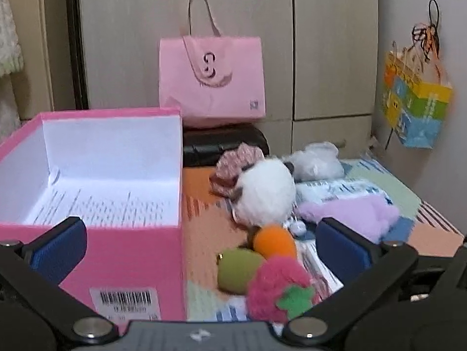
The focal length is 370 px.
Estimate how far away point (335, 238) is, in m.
0.120
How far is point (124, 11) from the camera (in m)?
1.121
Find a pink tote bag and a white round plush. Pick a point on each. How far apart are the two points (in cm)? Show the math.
Pink tote bag: at (213, 78), depth: about 109.8 cm
White round plush: at (265, 187), depth: about 39.3 cm
Difference in the image plane: about 22.7 cm
Depth difference = 109.8 - 39.3 = 70.5 cm
Distance = sqrt(difference in the image plane^2 + depth difference^2) = sqrt(22.7^2 + 70.5^2) = 74.1 cm
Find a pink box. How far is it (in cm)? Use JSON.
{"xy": [109, 169], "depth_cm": 52.0}
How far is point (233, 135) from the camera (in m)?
1.104
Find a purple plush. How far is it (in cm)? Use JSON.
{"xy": [369, 216], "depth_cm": 36.5}
